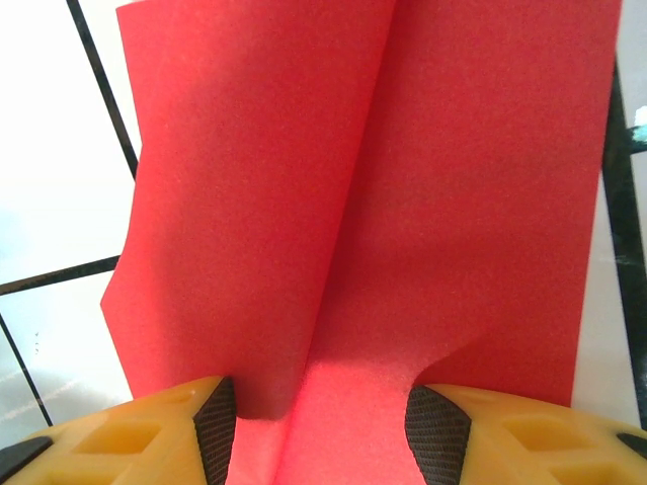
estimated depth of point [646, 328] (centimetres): 6
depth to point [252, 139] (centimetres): 7
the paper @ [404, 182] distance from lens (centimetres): 7
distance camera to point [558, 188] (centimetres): 6
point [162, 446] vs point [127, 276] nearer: point [162, 446]
